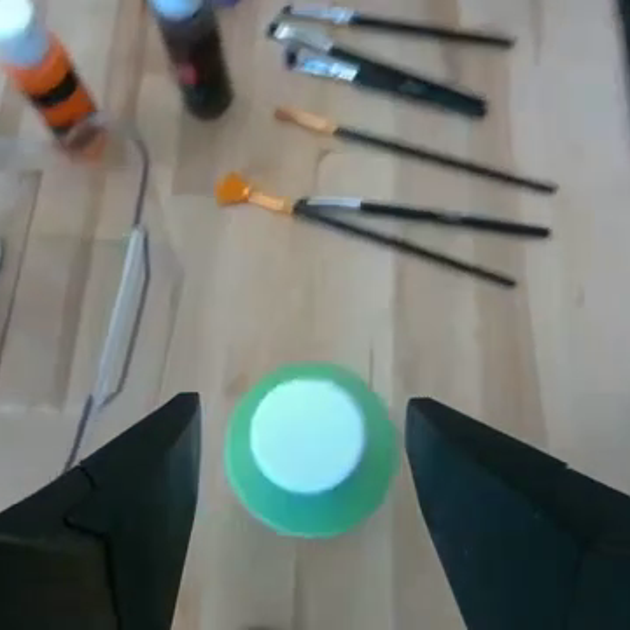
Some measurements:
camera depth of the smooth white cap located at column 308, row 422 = 0.136 meters
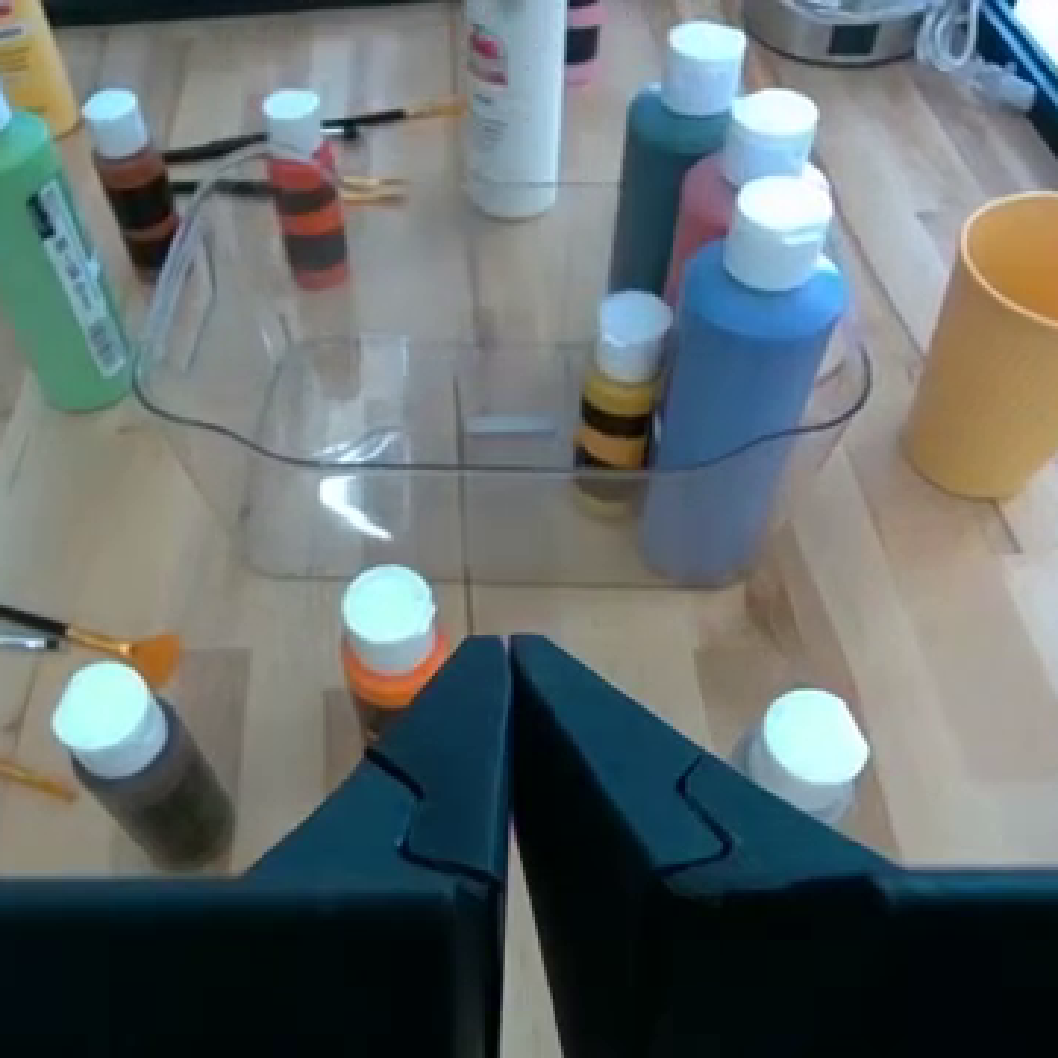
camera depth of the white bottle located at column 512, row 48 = 0.464 meters
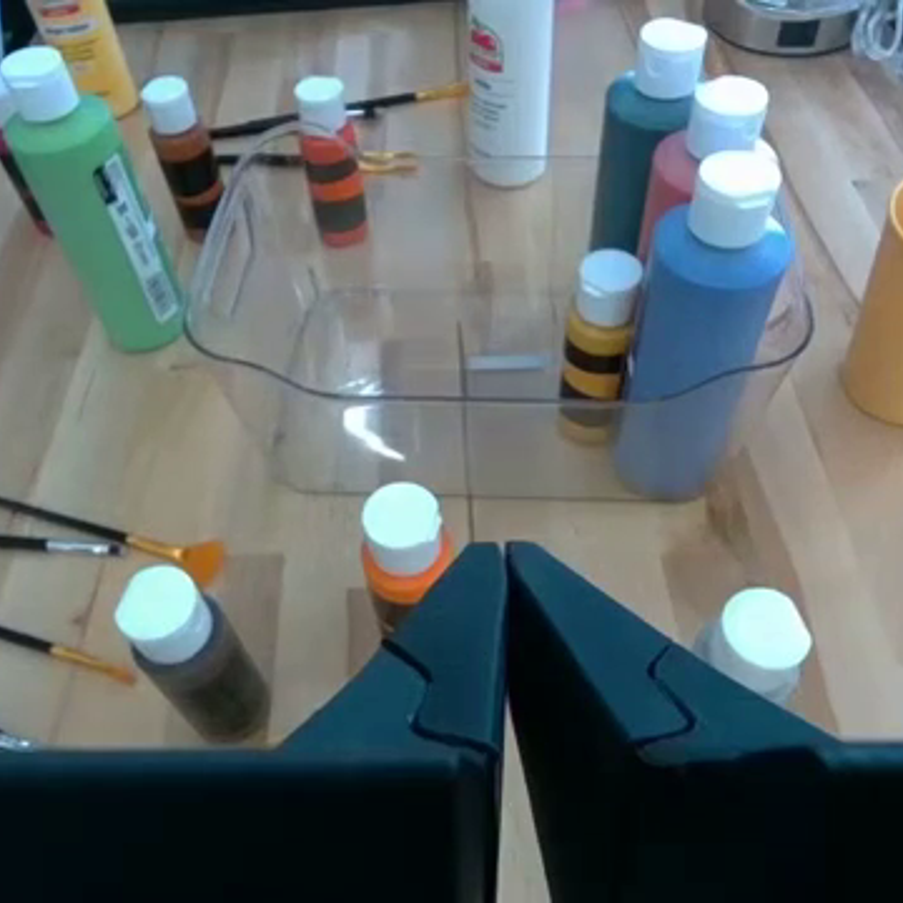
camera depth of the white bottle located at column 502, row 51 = 0.469 meters
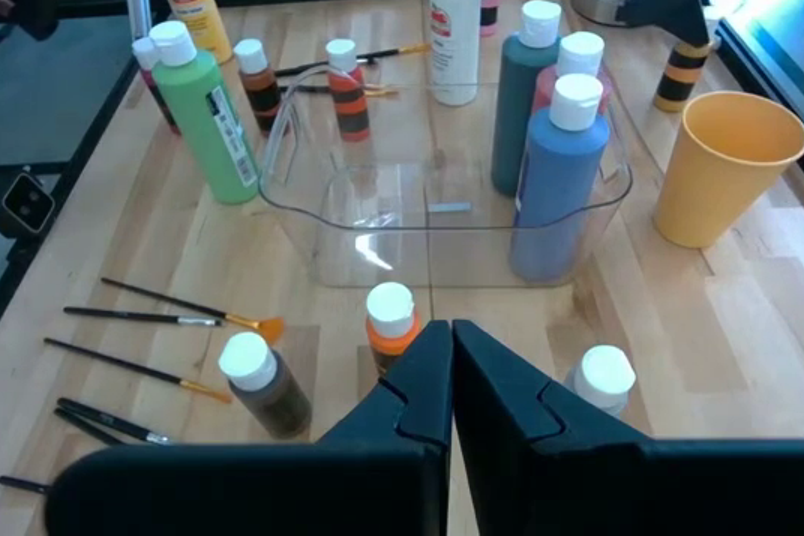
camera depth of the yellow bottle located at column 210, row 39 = 0.601 meters
